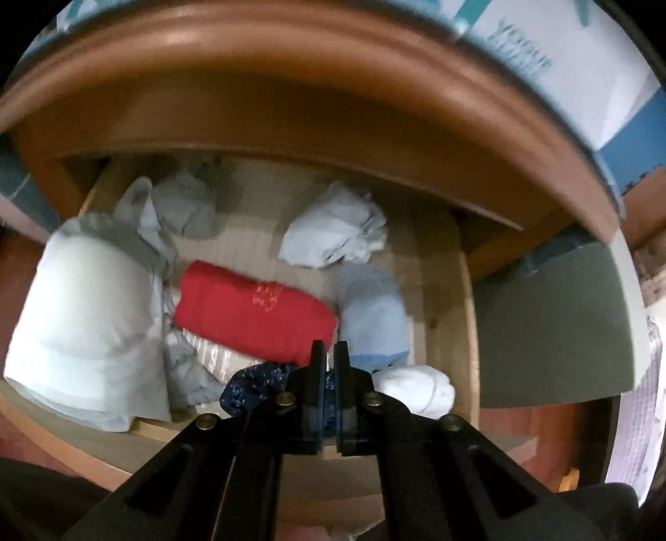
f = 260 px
3D distance between the spot at (321, 311) and the spot at (182, 349) (mm): 119
measured depth of the spot at (182, 349) (mm): 180
camera depth of the spot at (436, 391) (mm): 165
deeper of the spot at (293, 244) and the spot at (463, 362): spot at (293, 244)
the spot at (133, 226) depth (mm): 198
